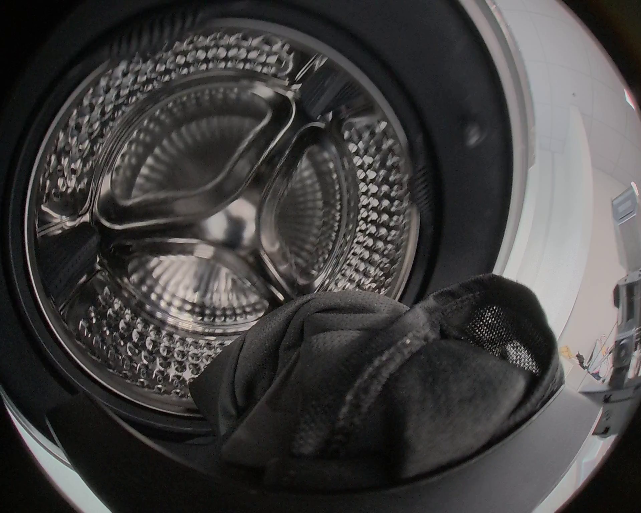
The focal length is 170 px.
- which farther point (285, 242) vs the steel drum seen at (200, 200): point (285, 242)
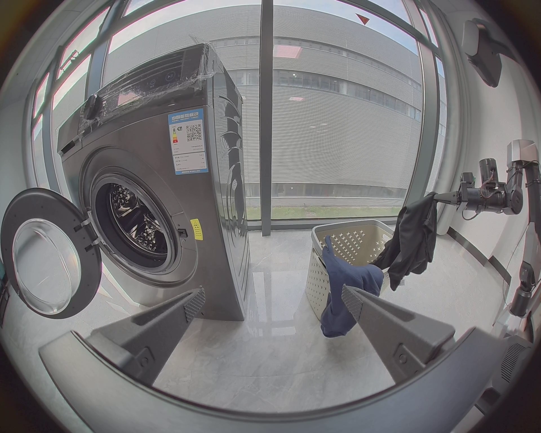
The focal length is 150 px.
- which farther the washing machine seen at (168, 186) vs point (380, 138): point (380, 138)
